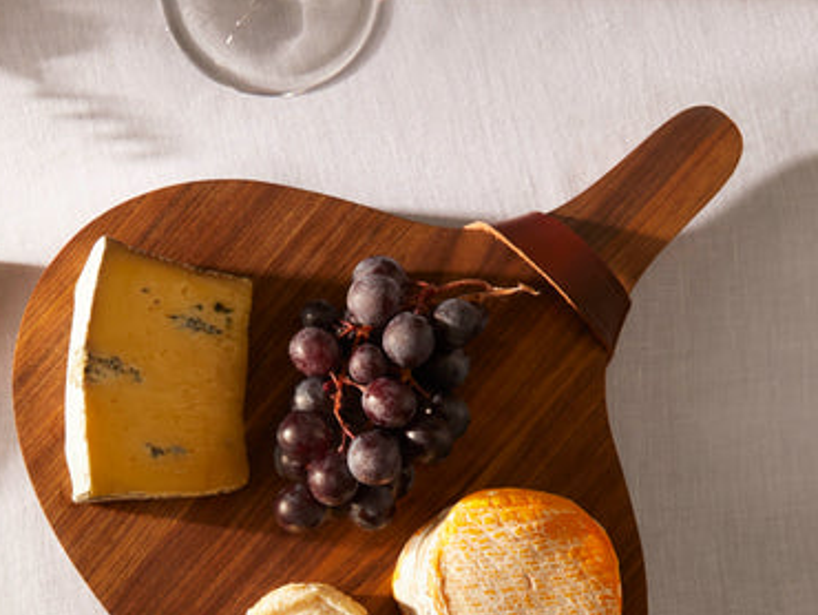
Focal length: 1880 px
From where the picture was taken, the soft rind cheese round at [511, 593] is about 63.8cm away.
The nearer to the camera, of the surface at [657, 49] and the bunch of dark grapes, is the bunch of dark grapes.
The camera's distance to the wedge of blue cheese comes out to 67.0cm.
